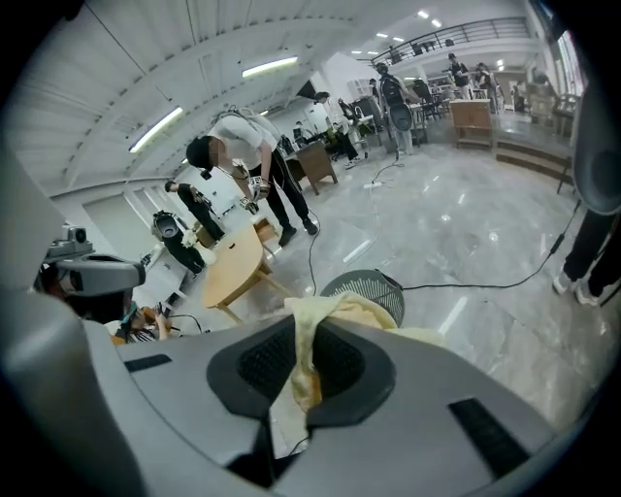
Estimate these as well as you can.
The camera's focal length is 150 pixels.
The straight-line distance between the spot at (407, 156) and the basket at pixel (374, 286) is 8.3ft.
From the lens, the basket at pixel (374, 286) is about 2.1ft away.
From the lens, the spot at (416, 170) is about 5.1ft away.
